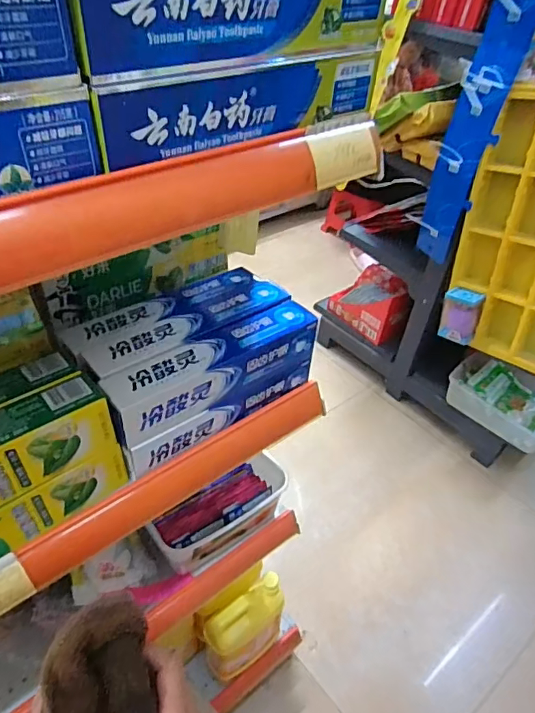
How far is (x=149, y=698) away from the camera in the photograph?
0.296 m

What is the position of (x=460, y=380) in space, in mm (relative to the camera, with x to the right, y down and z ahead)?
(597, 78, 1523)

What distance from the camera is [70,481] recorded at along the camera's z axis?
414 millimetres

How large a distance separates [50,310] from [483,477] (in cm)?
147.4

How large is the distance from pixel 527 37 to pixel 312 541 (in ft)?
3.839

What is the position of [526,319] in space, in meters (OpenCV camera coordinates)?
(0.618, -0.085, 1.190)

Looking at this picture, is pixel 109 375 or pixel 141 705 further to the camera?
pixel 109 375

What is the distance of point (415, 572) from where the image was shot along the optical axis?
1193 mm

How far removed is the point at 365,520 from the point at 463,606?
0.328 m

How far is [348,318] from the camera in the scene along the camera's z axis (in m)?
1.860

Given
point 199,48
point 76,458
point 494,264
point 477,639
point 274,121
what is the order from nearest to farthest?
point 199,48 → point 274,121 → point 76,458 → point 477,639 → point 494,264

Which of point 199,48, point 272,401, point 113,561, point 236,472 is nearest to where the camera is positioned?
point 199,48

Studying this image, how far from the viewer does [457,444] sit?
1.617m

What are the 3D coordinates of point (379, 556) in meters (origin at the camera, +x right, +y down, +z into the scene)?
(0.290, 0.524, 1.241)

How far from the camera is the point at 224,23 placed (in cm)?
27.7

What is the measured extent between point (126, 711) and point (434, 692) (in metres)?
0.885

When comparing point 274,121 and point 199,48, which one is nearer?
point 199,48

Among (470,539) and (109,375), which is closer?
(109,375)

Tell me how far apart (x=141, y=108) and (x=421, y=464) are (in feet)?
4.754

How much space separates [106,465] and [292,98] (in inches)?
13.18

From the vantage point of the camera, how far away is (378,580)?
3.886 ft

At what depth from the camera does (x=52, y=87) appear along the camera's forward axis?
0.240 metres

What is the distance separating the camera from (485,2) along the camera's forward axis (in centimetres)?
92.2
